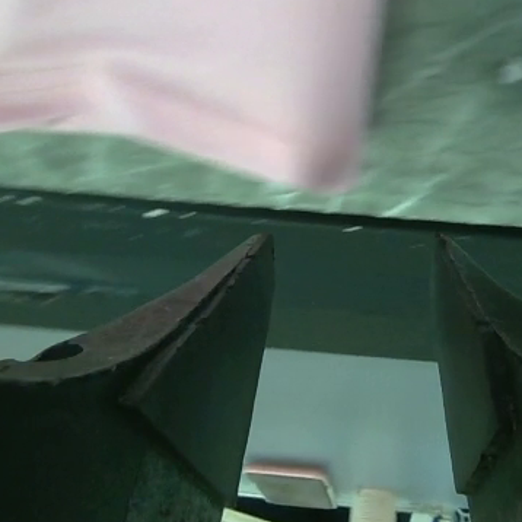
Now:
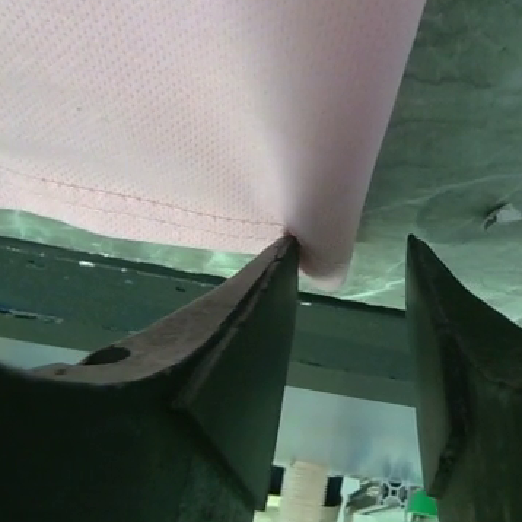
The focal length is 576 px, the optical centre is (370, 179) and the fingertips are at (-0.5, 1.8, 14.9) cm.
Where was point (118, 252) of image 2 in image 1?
[181, 193]
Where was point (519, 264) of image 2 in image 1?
out of view
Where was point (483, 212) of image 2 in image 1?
[495, 72]
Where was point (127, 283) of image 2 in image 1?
[190, 234]
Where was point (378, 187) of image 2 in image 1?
[399, 59]
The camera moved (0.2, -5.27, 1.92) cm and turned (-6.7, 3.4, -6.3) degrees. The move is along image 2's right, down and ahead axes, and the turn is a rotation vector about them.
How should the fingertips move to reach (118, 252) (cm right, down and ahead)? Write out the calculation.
Match in image 1: (181, 193)
Lens distortion: small
Without the rotation = (181, 193) rotated by (6.7, -3.4, 6.3) degrees = (144, 102)
Disparity in y = 102 - 252 = -150 px
Pixels from centre = 102 - 179 = -77 px
Depth = (focal length × move down - pixels from centre × move ahead) / disparity = (576 × (-5.27) - (-77) × 1.92) / (-150) = (-3035.52 - (-147.84)) / (-150) = -2887.68 / (-150) = 19.3 cm
Right of the camera = (x - centre x) × depth / focal length = (118 - 370) × 19.3 / 576 = -8.4 cm
Down from the camera = (y - centre y) × depth / focal length = (252 - 179) × 19.3 / 576 = 2.4 cm
Offset = (right, down, depth) - fingertips = (-8.4, 2.4, 19.3) - (-0.5, 1.8, 14.9) = (-7.9, 0.6, 4.4) cm
Between the fingers? no
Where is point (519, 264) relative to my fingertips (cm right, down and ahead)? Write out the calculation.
Match in image 1: out of view, so can't triangulate
Estimated depth ≈ 15.9 cm
Right of the camera = (x - centre x) × depth / focal length = (519 - 370) × 15.9 / 576 = 4.1 cm
Down from the camera = (y - centre y) × depth / focal length = (264 - 179) × 15.9 / 576 = 2.3 cm
Offset = (right, down, depth) - fingertips = (4.1, 2.3, 15.9) - (-0.5, 1.8, 14.9) = (4.6, 0.5, 1.0) cm
Between the fingers? maybe
